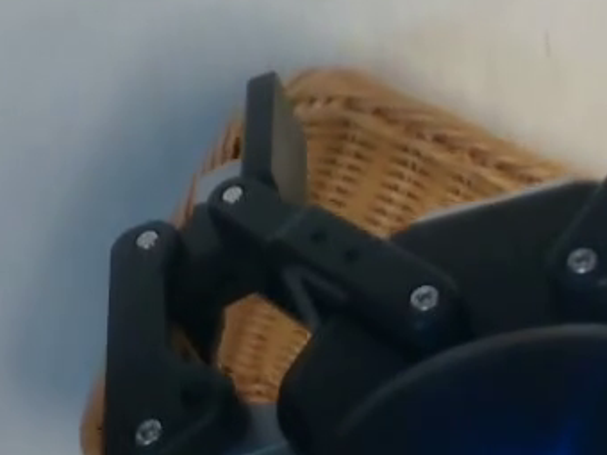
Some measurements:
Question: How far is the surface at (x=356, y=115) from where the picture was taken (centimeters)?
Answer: 34.2

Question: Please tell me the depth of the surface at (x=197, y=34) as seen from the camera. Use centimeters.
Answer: 39.1

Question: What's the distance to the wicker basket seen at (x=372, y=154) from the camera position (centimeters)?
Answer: 40.5

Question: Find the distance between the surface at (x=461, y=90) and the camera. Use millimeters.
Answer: 408

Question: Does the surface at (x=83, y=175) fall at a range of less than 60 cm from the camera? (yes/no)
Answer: Yes.

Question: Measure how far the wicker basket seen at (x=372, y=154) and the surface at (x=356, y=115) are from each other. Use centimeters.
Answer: 6.5

